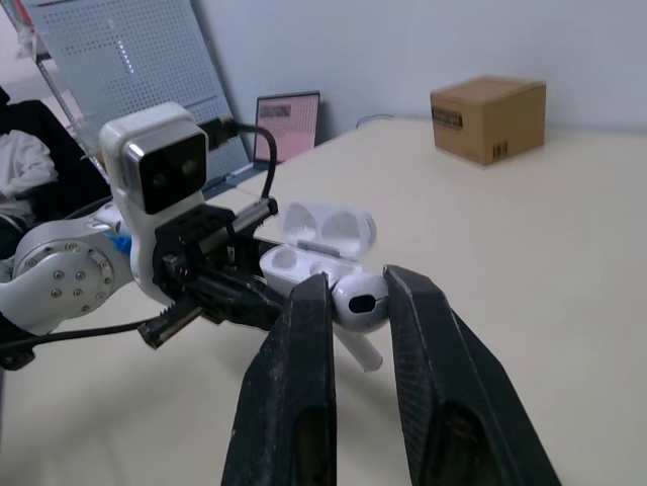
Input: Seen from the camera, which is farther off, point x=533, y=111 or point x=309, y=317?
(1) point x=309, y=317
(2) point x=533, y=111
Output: 2
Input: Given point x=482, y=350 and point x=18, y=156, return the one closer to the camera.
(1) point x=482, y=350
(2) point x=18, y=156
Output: 1
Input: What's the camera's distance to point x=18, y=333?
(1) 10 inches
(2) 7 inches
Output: 1
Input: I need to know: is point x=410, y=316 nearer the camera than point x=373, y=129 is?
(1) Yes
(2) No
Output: 1
